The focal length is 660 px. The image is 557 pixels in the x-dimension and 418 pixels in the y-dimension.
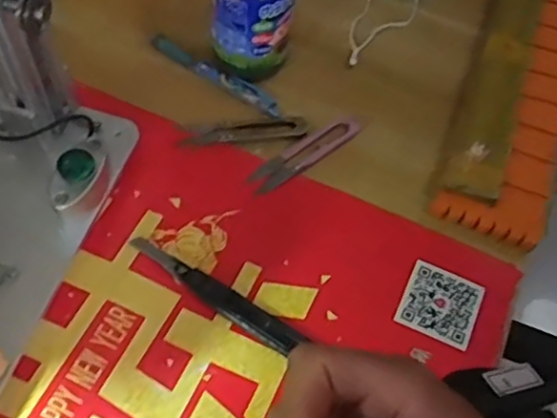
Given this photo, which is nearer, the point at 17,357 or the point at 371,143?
the point at 17,357

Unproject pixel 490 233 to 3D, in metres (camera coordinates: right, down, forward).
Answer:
(0.157, 0.018, 0.484)

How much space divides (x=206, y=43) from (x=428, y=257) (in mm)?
258

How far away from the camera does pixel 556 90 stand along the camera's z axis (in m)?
0.553

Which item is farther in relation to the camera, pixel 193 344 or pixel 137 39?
pixel 137 39

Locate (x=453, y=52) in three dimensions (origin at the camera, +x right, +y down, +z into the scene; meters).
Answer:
(0.157, -0.140, 0.588)

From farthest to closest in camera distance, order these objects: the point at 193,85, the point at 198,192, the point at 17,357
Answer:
the point at 193,85, the point at 198,192, the point at 17,357

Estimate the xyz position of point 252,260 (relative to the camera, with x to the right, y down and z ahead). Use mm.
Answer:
(-18, 36, 466)

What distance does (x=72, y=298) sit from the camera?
44.1 centimetres

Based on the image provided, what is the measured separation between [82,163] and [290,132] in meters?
0.162

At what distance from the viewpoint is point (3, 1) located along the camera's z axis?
37.4 centimetres

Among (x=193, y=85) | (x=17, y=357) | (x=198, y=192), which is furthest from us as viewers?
(x=193, y=85)

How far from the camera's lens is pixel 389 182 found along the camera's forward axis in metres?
0.503

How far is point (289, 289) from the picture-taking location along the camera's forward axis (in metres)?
0.452

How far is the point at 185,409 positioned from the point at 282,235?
137mm

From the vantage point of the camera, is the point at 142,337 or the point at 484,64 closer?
the point at 142,337

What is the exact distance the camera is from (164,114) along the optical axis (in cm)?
53.7

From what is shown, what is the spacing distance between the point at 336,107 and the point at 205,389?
248 millimetres

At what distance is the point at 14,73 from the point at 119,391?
0.677ft

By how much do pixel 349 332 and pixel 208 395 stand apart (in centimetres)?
10.0

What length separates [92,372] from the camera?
0.416m

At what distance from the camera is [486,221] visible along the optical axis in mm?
486

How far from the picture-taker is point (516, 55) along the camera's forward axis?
547mm
